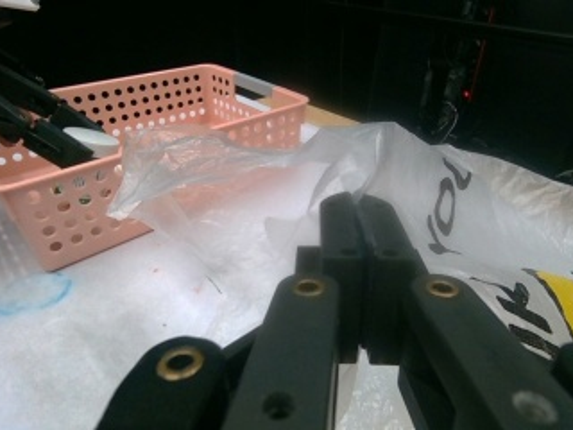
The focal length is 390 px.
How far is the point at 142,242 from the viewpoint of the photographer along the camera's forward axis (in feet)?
1.159

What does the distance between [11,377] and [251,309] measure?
0.146 m

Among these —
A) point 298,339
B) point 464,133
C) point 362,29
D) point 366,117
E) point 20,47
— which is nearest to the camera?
point 298,339

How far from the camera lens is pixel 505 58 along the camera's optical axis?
159.7 cm

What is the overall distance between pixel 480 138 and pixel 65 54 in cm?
168.6

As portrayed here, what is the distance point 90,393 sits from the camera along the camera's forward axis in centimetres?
23.5

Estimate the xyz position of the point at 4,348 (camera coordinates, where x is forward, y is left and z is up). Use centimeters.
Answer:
(26.6, 18.0, -8.6)

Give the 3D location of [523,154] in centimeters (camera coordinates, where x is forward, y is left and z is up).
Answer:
(161.7, -104.2, 26.4)

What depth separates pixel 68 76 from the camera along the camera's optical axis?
1155 mm

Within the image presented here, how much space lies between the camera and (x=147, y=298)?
0.297m

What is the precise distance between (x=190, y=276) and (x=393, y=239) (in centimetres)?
25.3

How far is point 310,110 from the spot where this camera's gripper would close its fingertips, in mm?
586

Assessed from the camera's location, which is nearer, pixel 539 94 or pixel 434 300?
pixel 434 300

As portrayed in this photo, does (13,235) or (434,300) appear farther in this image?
(13,235)

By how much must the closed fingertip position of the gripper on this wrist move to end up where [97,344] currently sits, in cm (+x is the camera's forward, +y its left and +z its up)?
(15.2, 14.1, -7.8)

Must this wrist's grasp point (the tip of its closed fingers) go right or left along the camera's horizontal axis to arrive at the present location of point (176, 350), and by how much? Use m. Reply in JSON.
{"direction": "left", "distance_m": 0.035}

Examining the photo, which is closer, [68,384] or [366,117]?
[68,384]

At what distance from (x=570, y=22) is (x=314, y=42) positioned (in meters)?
1.048

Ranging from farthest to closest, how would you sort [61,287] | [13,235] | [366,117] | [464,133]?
1. [464,133]
2. [366,117]
3. [13,235]
4. [61,287]

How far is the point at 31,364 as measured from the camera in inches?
10.01

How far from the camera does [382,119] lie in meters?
1.549

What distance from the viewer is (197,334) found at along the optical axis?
0.267 metres

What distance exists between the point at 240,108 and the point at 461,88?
1.647m

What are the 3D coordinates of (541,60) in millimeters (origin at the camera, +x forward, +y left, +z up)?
(1453, -1014, 617)

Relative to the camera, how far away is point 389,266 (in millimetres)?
76

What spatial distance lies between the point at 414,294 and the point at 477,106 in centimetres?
200.2

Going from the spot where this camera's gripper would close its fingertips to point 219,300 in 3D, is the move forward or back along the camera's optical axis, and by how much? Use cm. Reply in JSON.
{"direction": "forward", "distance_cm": 18.1}
